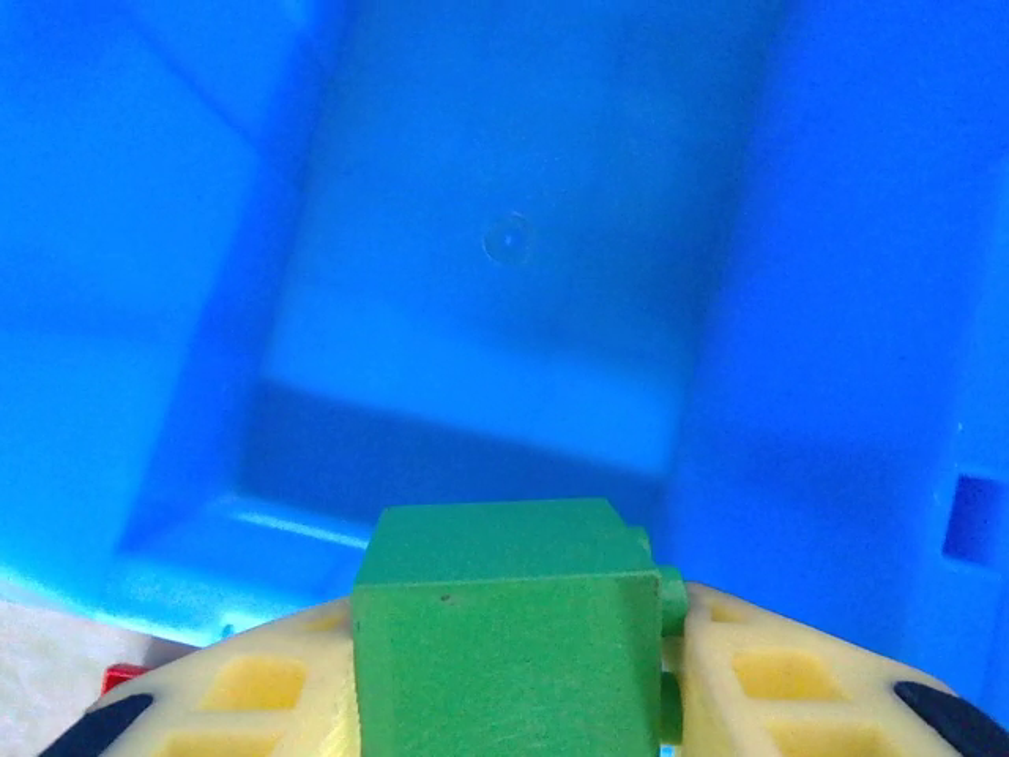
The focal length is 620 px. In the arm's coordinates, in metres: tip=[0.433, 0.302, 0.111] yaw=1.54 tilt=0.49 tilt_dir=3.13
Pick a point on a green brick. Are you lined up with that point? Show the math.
Green brick: pixel (505, 606)
Spot straight below the gripper: (520, 620)
Gap right in the image ≈ -0.001 m
Gap up in the image ≈ 0.008 m
Image right, in the arm's axes = (cos(yaw), sin(yaw)) = (cos(1.54), sin(1.54)) = (0.031, 1.000)
Image up, in the arm's axes = (-sin(yaw), cos(yaw)) = (-1.000, 0.031)
Move = gap right × image right + gap up × image up = -0.001 × (0.031, 1.000) + 0.008 × (-1.000, 0.031) = (-0.008, -0.001) m
Target = tip + move = (0.433, 0.302) + (-0.008, -0.001) = (0.425, 0.301) m
Distance to move = √((-0.008)² + (-0.001)²) = 0.008 m
Lined up (within 0.02 m)? 0.008 < 0.02, so yes
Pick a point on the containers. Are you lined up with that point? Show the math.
Containers: pixel (820, 316)
Spot straight below the gripper: (520, 620)
Gap right in the image ≈ 0.061 m
Gap up in the image ≈ 0.049 m
Image right, in the arm's axes = (cos(yaw), sin(yaw)) = (cos(1.54), sin(1.54)) = (0.031, 1.000)
Image up, in the arm's axes = (-sin(yaw), cos(yaw)) = (-1.000, 0.031)
Move = gap right × image right + gap up × image up = 0.061 × (0.031, 1.000) + 0.049 × (-1.000, 0.031) = (-0.047, 0.063) m
Target = tip + move = (0.433, 0.302) + (-0.047, 0.063) = (0.386, 0.365) m
Distance to move = √((-0.047)² + 0.063²) = 0.079 m
Lined up (within 0.02 m)? 0.079 ≥ 0.02, so no
